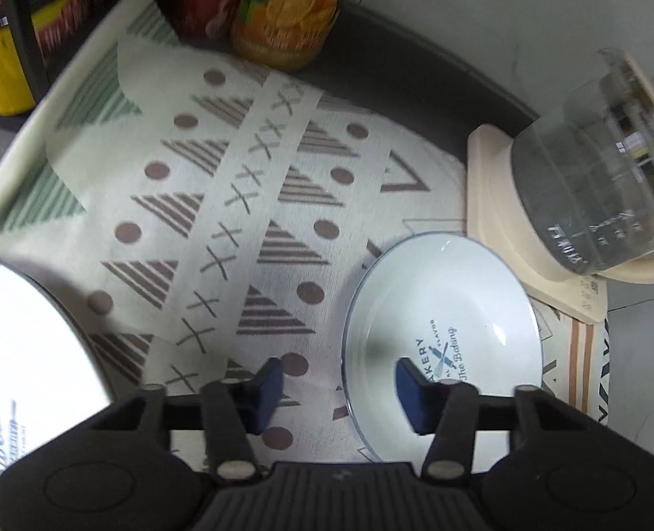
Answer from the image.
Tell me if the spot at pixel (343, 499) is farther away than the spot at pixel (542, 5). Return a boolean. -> false
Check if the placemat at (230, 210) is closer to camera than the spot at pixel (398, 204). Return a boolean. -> true
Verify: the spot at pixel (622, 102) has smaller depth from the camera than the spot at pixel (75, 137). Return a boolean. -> true
